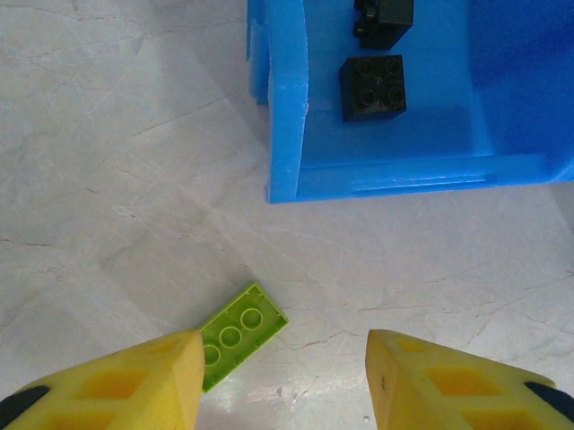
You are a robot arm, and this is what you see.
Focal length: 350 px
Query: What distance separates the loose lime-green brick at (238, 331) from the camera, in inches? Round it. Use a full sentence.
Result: The camera sees the loose lime-green brick at (238, 331) at a depth of 8 in.
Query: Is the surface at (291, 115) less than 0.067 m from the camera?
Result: no
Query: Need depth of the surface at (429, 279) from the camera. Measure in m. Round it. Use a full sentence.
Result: The surface at (429, 279) sits 0.23 m from the camera.
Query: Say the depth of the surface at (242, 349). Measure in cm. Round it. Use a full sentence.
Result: From the lens, the surface at (242, 349) is about 20 cm away.
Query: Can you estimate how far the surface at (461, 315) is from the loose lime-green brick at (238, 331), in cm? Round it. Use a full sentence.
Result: The Euclidean distance from the loose lime-green brick at (238, 331) to the surface at (461, 315) measures 15 cm.
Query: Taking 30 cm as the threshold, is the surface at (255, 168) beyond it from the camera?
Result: no
